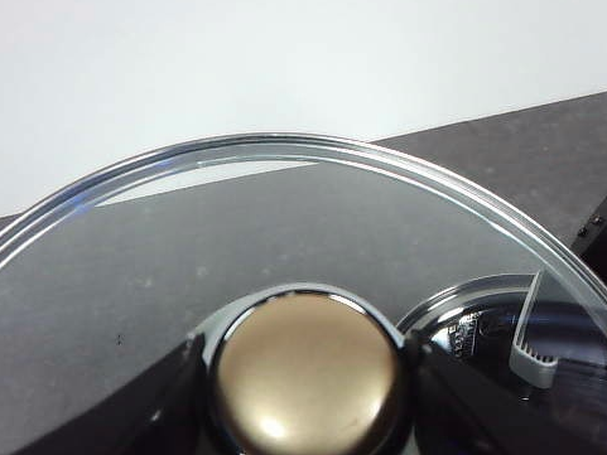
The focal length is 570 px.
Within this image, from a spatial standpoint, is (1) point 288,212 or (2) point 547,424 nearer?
(2) point 547,424

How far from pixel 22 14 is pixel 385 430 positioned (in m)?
0.753

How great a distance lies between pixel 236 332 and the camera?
115 millimetres

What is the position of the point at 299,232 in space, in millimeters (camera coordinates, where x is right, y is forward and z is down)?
(-5, 733, 7)

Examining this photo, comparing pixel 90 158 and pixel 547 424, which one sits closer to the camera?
pixel 547 424

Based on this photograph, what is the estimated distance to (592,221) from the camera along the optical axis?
27.4 cm

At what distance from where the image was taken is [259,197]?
31.94 inches

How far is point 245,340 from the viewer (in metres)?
0.114

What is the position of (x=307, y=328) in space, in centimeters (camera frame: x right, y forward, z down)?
(0.1, 11.5, 2.0)

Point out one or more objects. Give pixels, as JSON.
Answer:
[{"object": "glass lid", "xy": [147, 260]}]

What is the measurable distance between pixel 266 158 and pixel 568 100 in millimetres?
840

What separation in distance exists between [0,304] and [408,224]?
510mm

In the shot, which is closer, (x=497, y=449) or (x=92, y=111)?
(x=497, y=449)

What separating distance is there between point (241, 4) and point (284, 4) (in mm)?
55

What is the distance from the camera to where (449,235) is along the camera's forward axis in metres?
0.690

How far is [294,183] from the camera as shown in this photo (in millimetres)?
825

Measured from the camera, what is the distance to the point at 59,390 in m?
0.581

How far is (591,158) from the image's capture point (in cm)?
78.0
